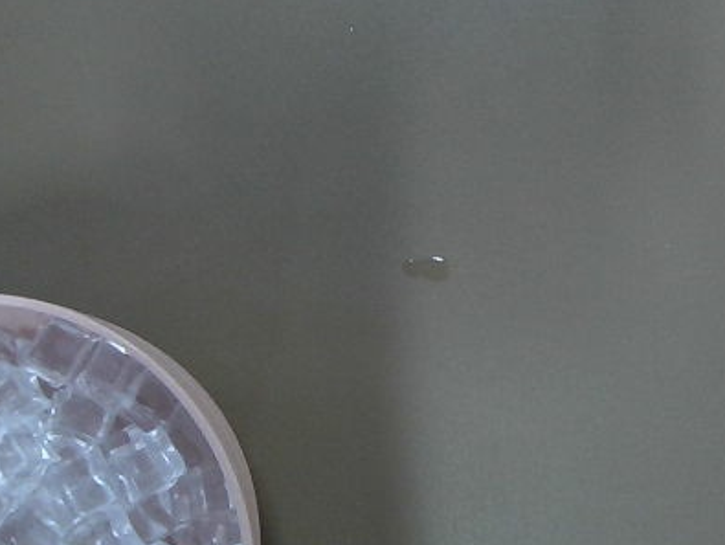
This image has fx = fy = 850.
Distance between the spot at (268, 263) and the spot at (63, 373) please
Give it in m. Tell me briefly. About 0.101 metres, straight-line.
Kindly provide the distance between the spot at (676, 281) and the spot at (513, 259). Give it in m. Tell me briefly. Approximately 0.074 metres.
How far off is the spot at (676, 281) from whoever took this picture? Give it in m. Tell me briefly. Roughly 0.374 metres.
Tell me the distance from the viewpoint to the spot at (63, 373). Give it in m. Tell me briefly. Depth: 0.350 metres.
